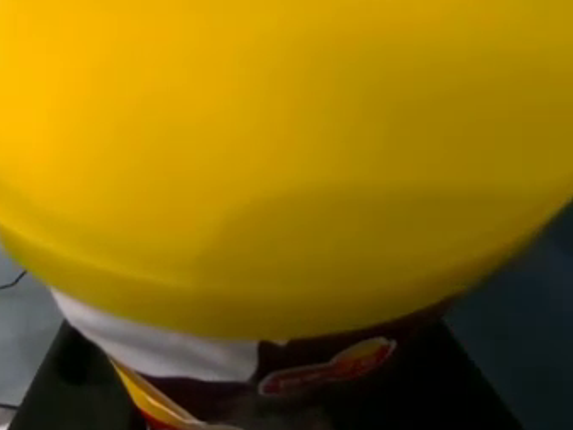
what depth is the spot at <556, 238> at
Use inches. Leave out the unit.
13.9
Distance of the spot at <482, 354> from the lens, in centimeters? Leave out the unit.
30.4
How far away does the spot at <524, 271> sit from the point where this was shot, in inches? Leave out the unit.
13.4
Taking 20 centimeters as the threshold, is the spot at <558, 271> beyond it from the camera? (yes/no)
yes
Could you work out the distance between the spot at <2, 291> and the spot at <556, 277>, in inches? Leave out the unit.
47.9
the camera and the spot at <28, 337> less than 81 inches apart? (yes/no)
yes
